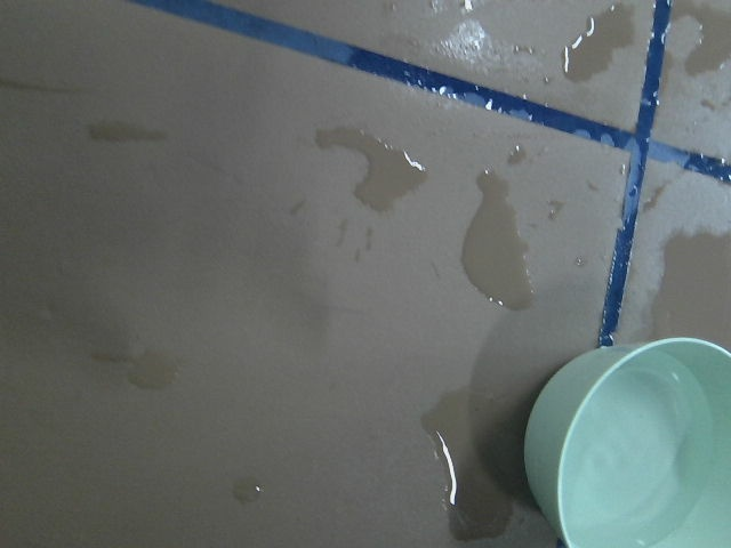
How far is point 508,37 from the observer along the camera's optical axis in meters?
0.26

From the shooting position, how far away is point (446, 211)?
249 millimetres

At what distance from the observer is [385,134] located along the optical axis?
240mm

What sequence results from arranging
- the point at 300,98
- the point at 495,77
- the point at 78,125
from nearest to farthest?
1. the point at 78,125
2. the point at 300,98
3. the point at 495,77

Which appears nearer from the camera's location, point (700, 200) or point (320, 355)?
point (320, 355)

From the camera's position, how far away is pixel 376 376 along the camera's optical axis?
0.795 feet

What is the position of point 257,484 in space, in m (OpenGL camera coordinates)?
(-0.047, -0.090, -0.229)

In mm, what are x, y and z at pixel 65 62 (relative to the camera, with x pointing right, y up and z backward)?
(-115, 82, -203)

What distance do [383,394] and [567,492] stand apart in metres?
0.11

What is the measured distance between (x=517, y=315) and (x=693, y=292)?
110 millimetres

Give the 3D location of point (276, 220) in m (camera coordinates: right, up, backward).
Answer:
(-0.038, 0.024, -0.228)

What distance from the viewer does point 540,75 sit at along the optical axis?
0.854 ft

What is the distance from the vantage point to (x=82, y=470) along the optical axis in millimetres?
210

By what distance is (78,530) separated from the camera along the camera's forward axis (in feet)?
0.69

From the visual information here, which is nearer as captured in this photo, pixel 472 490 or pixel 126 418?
pixel 126 418

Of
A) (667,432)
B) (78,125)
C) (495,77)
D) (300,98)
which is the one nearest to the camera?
(78,125)

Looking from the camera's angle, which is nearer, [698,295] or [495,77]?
[495,77]

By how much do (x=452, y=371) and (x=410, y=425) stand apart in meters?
0.03

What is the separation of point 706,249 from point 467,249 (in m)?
0.14

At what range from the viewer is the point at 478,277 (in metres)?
0.26

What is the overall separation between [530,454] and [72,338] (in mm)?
206

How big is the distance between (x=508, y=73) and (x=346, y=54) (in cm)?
8.0

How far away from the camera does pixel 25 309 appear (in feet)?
0.66
